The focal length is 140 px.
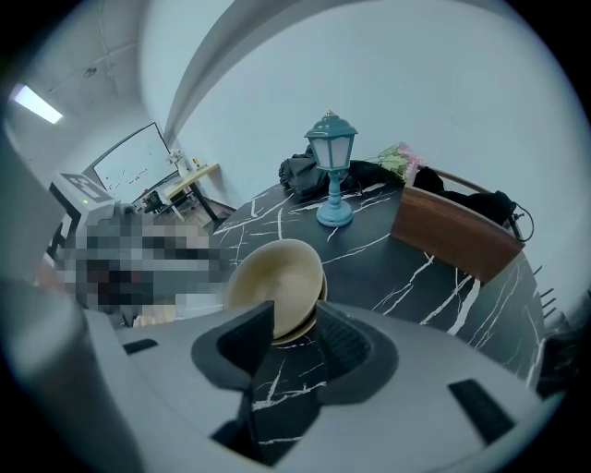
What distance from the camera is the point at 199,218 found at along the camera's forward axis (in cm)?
201.7

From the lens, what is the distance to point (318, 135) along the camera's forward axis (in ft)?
0.541

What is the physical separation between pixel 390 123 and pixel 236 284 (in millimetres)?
592

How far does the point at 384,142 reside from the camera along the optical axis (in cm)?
38.1

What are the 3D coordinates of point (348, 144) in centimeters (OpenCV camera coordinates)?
(7.5, -12.6, 16.9)

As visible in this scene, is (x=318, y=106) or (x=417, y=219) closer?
(x=417, y=219)

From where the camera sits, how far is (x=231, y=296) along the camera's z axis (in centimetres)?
15.1

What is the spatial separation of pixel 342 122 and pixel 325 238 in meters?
0.189

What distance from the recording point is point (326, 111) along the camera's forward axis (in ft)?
1.383

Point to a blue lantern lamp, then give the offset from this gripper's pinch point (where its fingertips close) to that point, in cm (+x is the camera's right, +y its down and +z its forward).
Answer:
(331, 170), offset (6.3, -15.1, 9.2)

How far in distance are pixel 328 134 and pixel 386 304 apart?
233 millimetres

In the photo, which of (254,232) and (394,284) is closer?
(394,284)

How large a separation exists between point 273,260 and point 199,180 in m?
2.574

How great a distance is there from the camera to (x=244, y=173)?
1062mm

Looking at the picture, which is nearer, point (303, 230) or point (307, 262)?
point (307, 262)

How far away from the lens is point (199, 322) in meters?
0.058

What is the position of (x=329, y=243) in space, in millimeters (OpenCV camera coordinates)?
(60, 16, 242)

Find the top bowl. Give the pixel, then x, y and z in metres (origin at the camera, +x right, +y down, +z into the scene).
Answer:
[272, 276], at (-0.031, 0.058, 0.186)

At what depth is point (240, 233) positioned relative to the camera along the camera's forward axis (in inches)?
12.44
